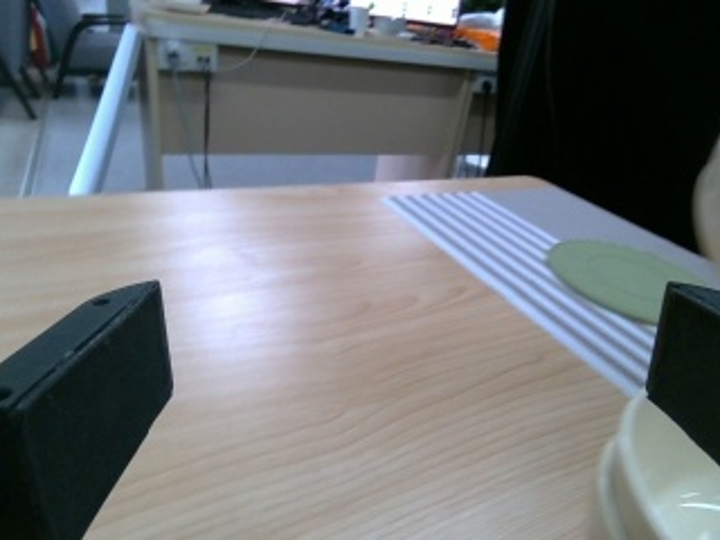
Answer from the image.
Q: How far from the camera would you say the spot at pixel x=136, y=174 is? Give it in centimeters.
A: About 185.2 cm
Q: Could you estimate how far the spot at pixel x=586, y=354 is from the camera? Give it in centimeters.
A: About 35.2 cm
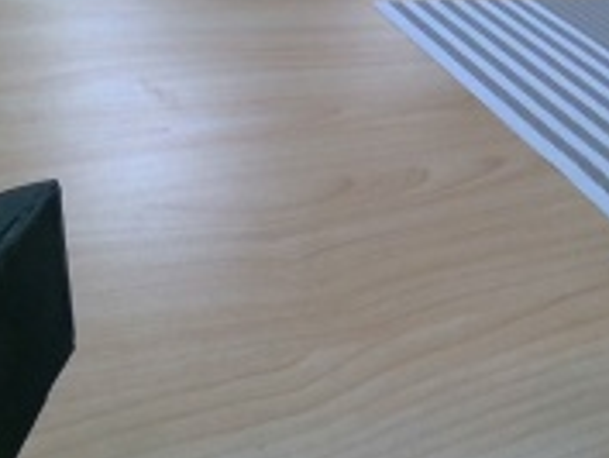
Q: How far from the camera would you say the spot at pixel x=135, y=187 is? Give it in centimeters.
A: About 33.2 cm
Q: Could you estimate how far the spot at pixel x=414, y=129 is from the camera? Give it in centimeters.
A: About 40.9 cm
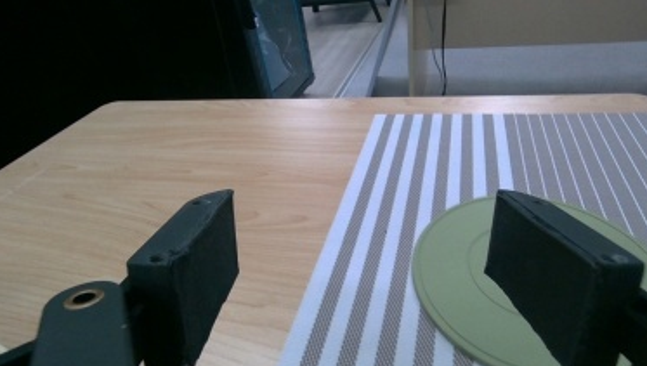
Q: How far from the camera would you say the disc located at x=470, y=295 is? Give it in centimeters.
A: About 24.5 cm
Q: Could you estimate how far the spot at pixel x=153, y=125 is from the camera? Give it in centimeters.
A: About 56.4 cm
